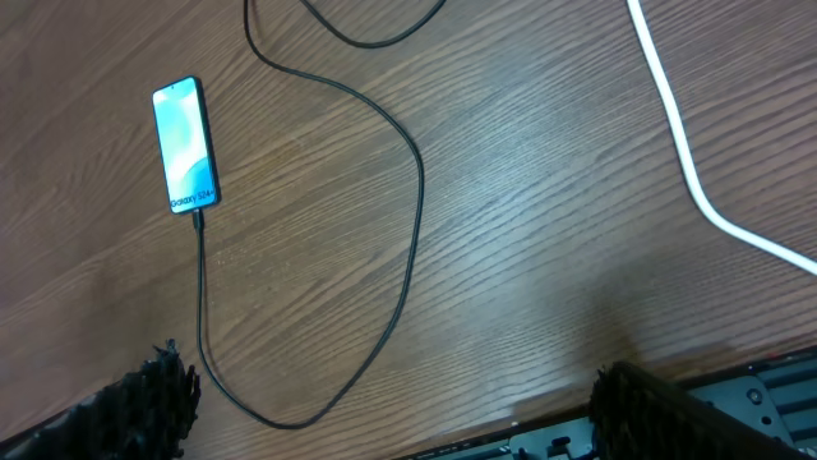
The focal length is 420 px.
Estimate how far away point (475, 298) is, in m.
0.398
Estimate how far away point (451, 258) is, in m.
0.404
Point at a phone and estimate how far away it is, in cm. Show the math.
Pixel: (180, 110)
Opposite edges: (175, 81), (196, 209)
Span in pixels = √((196 - 175)² + (209 - 81)²) = 130 px
Physical span ≈ 15.8 cm
Distance = focal length × physical span / span in pixels = 420 × 15.8 / 130 = 51.0 cm
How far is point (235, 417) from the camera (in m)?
0.501
